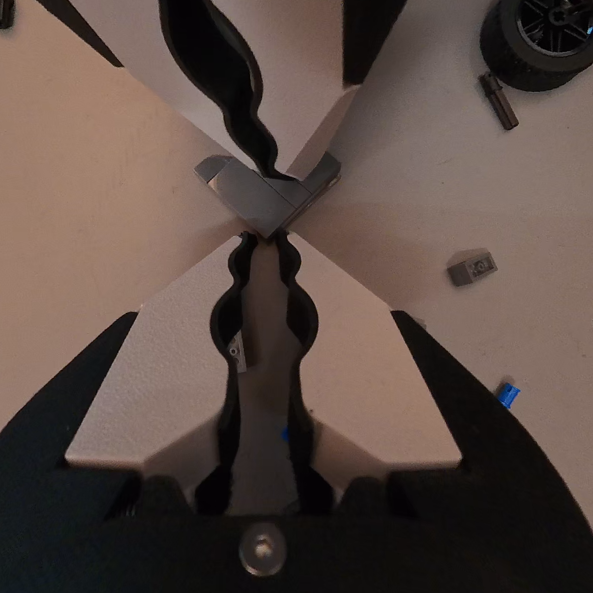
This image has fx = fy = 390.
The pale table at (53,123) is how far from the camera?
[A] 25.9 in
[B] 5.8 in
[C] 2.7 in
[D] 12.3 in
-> B
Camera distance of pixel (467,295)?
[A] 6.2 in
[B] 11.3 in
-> A
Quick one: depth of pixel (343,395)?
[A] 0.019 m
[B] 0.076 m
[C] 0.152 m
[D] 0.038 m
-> B
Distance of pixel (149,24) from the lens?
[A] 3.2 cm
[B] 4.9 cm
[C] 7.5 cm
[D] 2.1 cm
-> C
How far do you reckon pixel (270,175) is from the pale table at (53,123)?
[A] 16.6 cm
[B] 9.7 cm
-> B
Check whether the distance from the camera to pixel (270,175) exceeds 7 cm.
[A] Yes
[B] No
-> A
